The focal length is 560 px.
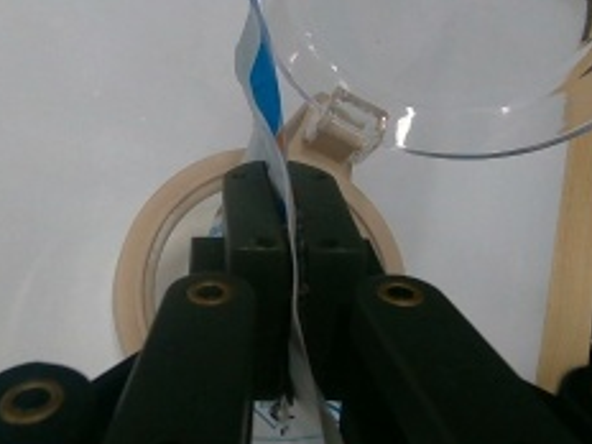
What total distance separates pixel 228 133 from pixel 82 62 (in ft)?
0.235

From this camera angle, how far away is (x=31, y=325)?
0.679 feet

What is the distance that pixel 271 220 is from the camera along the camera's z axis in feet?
0.321

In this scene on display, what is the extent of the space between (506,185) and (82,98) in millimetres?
214

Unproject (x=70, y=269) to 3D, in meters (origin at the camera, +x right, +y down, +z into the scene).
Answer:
(-0.092, 0.019, 0.216)

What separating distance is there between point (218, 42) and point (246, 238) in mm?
193

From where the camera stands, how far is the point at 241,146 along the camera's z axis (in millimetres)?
253

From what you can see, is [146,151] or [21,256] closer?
[21,256]

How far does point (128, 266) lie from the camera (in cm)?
13.5

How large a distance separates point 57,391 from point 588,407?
5.9 cm

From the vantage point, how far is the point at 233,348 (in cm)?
6.7

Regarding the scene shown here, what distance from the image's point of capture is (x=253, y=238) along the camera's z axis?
91 mm

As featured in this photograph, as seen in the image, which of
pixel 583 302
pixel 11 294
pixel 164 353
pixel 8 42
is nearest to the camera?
pixel 164 353

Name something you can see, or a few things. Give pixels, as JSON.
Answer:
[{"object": "clear plastic lid", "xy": [463, 31]}, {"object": "tan ring", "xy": [136, 261]}]

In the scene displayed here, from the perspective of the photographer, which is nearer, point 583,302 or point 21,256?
point 21,256

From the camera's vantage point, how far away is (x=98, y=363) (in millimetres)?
212

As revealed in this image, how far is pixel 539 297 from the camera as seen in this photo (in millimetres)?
289

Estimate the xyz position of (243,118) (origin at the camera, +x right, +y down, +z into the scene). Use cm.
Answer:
(-2.5, -4.8, 25.5)
